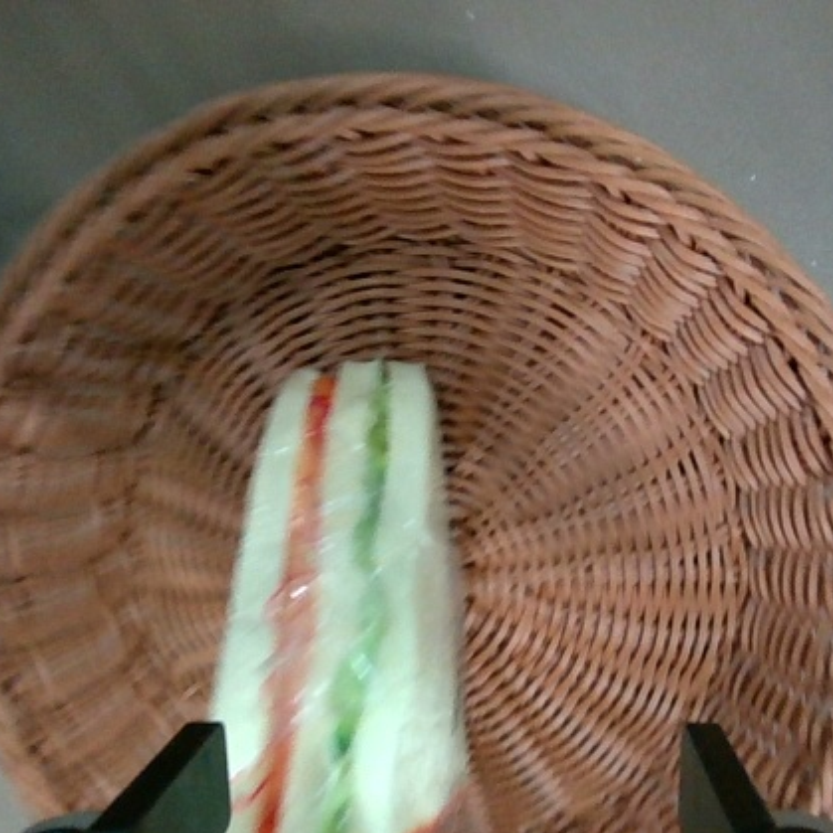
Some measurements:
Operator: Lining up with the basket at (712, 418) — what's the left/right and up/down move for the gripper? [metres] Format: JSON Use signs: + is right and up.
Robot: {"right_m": 0.073, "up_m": 0.060}
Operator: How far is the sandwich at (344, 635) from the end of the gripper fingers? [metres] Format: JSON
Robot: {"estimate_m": 0.042}
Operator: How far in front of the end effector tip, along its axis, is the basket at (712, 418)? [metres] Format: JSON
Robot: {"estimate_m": 0.089}
